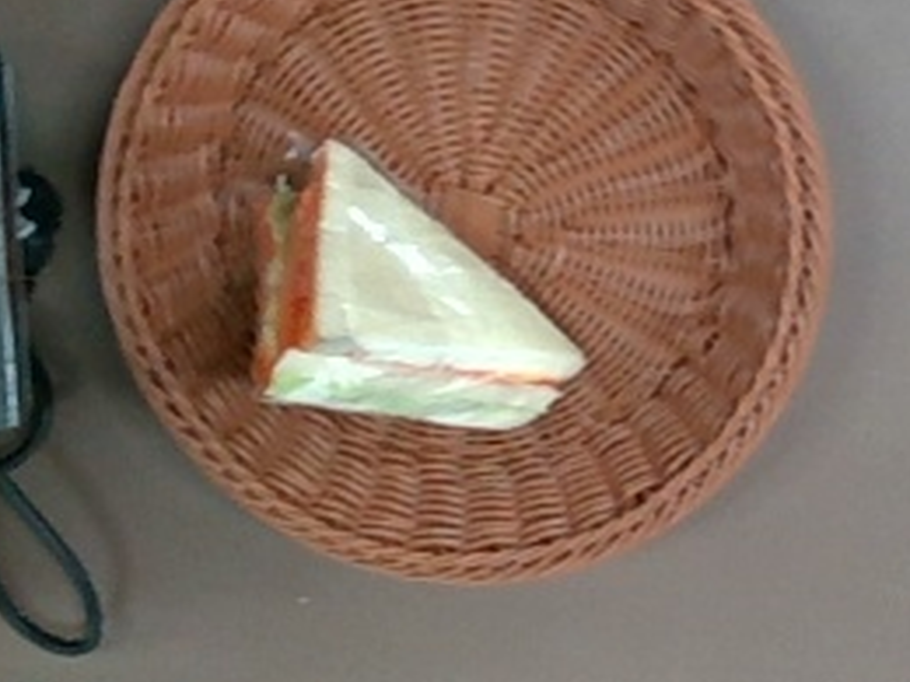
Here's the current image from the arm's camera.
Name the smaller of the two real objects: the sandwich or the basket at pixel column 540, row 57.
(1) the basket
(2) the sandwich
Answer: 2
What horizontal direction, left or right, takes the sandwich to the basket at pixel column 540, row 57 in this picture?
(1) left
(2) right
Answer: 2
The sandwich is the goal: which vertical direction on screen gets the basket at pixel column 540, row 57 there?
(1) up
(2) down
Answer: 2
